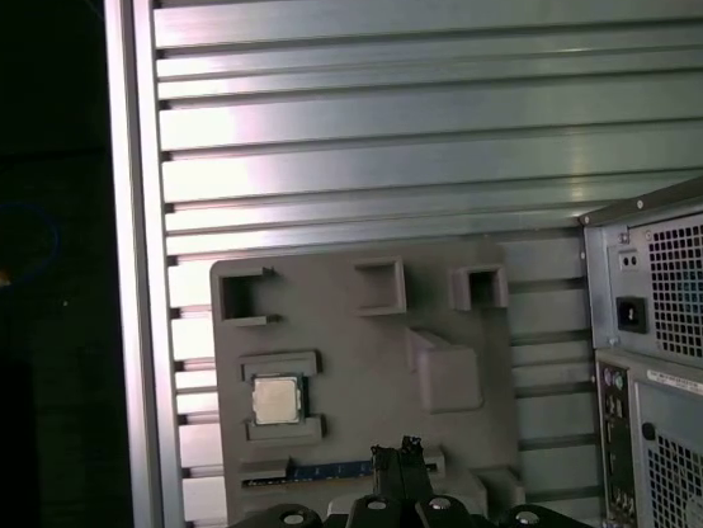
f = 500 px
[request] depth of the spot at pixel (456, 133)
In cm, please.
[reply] 38.7 centimetres
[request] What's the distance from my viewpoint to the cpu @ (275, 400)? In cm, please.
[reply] 35.7 centimetres
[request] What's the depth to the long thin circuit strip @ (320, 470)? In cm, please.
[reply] 36.0 centimetres
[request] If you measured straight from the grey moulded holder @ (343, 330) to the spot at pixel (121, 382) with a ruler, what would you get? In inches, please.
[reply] 41.1 inches
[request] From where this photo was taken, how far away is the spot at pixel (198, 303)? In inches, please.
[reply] 15.1 inches
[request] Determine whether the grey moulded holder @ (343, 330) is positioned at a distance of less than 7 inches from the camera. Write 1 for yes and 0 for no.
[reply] 0
